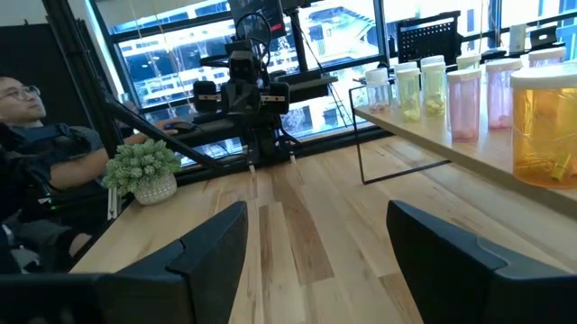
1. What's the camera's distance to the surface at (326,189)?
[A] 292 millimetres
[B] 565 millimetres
[B]
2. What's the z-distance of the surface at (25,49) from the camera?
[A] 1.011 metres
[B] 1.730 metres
[A]
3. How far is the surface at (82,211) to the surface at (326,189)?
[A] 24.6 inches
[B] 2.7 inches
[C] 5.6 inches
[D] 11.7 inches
[A]
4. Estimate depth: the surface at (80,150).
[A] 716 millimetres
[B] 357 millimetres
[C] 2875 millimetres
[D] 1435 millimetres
[A]
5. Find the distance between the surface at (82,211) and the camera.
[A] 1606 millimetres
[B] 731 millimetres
[B]
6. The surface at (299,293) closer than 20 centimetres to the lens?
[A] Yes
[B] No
[B]
